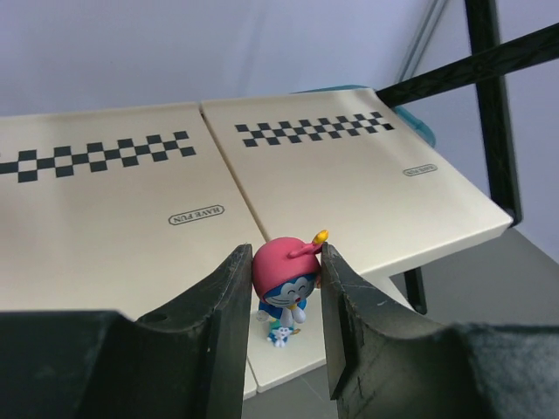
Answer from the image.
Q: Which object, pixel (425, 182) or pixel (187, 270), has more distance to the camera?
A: pixel (425, 182)
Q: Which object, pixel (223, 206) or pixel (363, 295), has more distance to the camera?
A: pixel (223, 206)
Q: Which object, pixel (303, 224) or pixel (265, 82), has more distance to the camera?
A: pixel (265, 82)
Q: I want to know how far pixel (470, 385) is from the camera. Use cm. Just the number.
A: 3.3
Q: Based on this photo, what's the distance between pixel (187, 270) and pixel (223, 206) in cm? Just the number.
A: 6.3
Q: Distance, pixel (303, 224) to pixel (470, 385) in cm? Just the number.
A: 23.6
